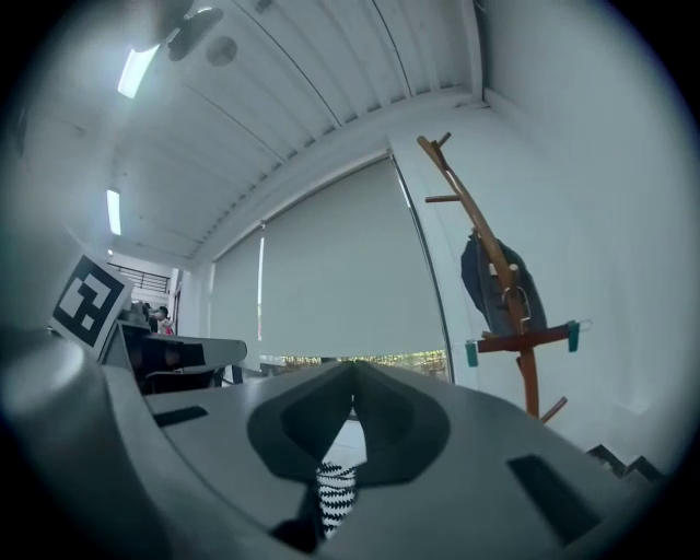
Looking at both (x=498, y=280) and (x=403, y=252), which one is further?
(x=403, y=252)

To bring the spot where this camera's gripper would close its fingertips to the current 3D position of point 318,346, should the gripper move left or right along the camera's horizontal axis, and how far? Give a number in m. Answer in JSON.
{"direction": "left", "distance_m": 0.237}

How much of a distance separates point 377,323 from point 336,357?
0.40 metres

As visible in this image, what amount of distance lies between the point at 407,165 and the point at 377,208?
0.39 metres

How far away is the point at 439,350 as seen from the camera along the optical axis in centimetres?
86.0

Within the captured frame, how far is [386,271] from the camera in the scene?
43.92 inches

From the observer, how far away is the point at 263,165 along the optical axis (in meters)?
1.63

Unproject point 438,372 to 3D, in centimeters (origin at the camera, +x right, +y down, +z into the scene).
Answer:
(56.1, 56.8, 92.1)

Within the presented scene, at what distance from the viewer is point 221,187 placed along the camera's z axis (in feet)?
5.71

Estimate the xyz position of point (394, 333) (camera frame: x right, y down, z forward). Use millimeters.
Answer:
(276, 310, 1002)

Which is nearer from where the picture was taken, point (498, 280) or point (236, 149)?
point (498, 280)

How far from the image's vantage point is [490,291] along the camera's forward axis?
346mm

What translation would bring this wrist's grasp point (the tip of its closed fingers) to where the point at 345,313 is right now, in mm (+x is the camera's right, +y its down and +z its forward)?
(-31, 163, 1088)

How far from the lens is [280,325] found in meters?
1.50

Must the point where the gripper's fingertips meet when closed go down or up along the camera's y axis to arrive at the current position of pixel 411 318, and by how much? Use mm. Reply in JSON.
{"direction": "down", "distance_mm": 163}

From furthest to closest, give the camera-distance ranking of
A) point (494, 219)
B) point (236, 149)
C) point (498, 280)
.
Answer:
point (236, 149) > point (494, 219) > point (498, 280)

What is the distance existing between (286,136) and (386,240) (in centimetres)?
154.6

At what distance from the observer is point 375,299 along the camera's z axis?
110.9 cm

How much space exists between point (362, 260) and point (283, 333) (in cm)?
97.5

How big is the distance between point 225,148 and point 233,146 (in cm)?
9.7

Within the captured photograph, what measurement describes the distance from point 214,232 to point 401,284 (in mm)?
3217

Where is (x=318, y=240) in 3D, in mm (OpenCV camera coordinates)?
(-289, -401, 1488)

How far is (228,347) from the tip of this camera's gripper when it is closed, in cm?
10.8

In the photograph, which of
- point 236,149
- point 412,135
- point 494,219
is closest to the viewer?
point 494,219

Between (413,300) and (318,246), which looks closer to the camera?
(413,300)

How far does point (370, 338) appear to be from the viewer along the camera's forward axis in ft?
3.49

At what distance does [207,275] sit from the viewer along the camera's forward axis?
108.35 inches
